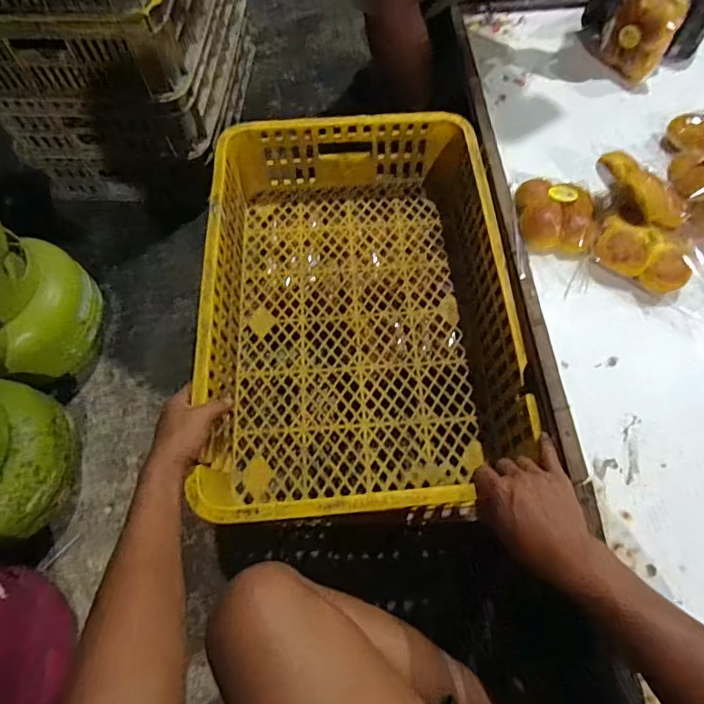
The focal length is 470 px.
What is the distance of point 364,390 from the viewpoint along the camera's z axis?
0.715 metres

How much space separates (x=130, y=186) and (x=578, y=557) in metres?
1.073

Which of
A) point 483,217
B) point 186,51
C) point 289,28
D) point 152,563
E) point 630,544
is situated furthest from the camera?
point 289,28

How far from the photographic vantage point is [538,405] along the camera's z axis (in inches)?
22.31

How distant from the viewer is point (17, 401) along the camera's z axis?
0.692 m

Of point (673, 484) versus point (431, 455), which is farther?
point (431, 455)

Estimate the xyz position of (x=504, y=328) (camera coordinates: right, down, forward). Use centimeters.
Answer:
(20.7, -3.3, 63.5)

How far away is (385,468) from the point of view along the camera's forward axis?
664 mm

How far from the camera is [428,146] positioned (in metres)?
0.815

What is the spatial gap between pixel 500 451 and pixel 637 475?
18.0 cm

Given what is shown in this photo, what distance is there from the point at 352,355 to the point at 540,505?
0.362 m

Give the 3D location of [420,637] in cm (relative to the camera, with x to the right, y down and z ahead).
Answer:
(7.4, 31.0, 52.4)

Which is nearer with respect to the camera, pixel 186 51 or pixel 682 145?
pixel 682 145

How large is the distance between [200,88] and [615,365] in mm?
881

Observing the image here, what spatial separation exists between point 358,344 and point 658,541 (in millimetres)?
450

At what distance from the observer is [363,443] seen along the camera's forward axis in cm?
67.8

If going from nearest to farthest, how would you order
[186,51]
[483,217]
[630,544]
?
1. [630,544]
2. [483,217]
3. [186,51]

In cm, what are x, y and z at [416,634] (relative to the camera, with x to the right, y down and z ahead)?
(7.0, 30.6, 52.2)

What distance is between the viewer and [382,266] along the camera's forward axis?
81.1 centimetres

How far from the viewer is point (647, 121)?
763 millimetres

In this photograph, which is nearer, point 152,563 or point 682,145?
point 152,563

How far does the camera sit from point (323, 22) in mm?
1361

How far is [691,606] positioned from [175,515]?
510mm
